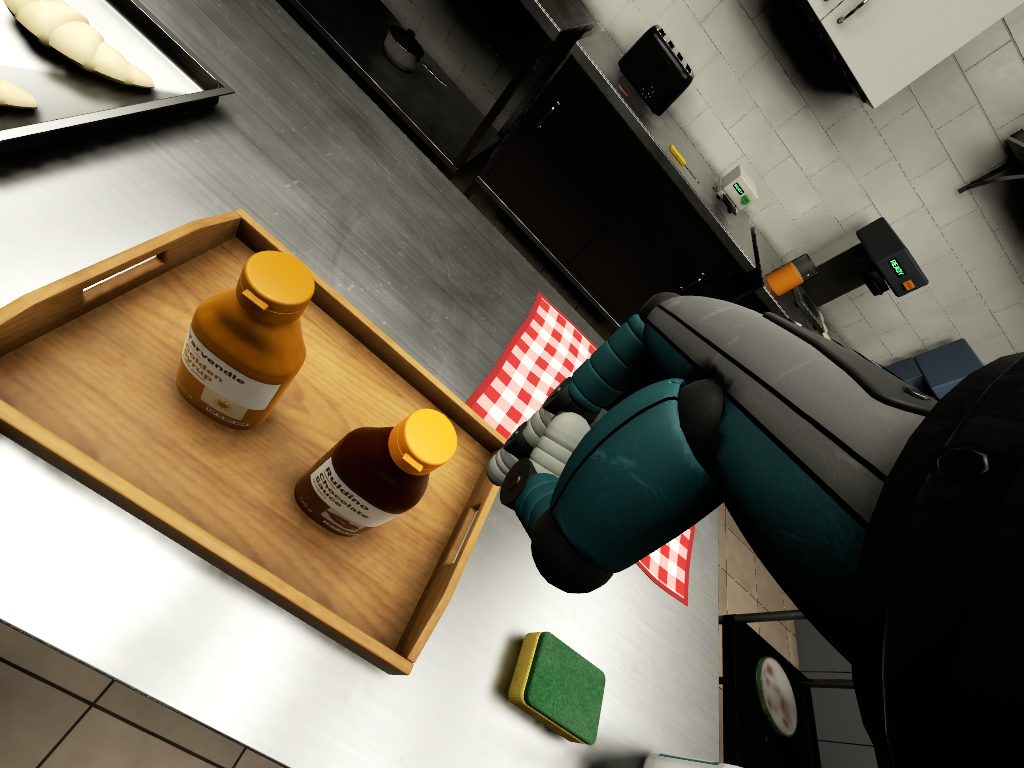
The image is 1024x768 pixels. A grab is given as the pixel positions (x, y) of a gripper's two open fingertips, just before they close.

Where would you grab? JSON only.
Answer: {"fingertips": [[220, 267], [308, 345]]}

